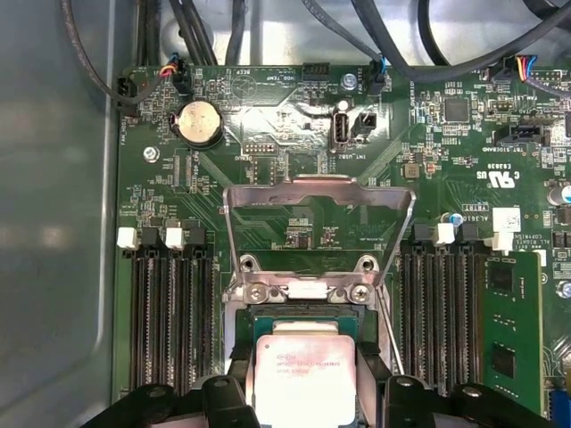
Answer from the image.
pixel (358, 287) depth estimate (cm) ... 16
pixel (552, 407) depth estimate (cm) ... 16
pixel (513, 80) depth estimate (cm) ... 17
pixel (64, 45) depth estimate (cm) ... 13
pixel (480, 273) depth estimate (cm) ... 16
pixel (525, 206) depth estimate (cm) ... 17
